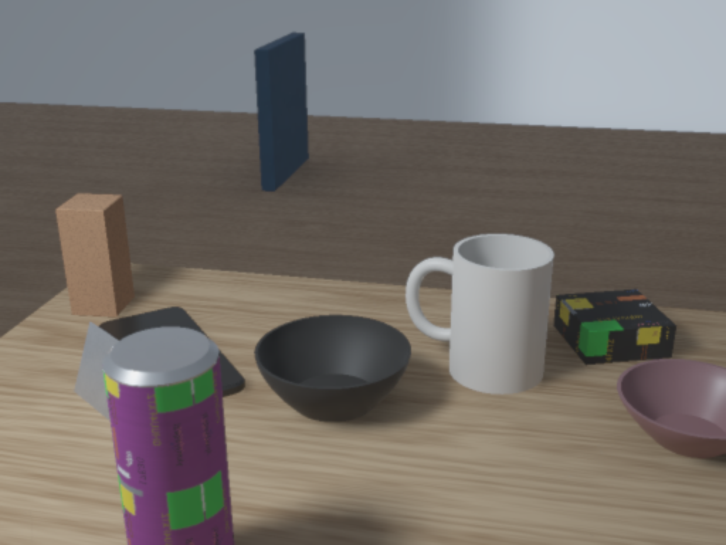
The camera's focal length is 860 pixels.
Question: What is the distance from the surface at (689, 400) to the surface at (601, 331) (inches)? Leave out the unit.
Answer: 3

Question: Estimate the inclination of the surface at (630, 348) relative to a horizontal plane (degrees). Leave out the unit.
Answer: 90

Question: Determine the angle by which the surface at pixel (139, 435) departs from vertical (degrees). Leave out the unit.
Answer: 0

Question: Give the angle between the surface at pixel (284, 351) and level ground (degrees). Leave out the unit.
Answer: 60

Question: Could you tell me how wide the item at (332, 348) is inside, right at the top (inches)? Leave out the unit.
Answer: 4

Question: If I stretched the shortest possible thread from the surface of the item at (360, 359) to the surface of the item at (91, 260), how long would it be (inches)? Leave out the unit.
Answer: 7

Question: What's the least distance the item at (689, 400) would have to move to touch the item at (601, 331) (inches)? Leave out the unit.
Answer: 2

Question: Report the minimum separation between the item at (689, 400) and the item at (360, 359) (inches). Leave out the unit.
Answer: 5

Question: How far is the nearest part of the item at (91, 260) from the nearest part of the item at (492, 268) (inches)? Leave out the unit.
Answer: 10

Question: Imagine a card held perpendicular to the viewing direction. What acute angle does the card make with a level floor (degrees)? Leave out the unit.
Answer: 67

